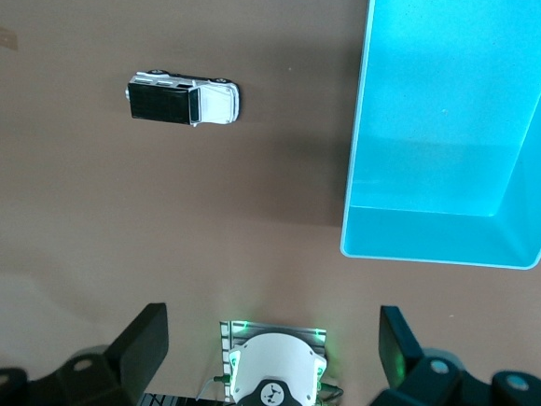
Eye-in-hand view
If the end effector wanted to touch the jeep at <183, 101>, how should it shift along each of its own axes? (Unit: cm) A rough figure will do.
12 to the left, 12 up and 26 forward
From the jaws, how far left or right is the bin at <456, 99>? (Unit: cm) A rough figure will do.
21 to the right
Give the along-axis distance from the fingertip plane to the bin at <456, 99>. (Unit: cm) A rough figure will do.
29
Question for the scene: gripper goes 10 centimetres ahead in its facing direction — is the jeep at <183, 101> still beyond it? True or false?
True.
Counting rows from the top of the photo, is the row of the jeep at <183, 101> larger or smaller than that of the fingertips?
Smaller.
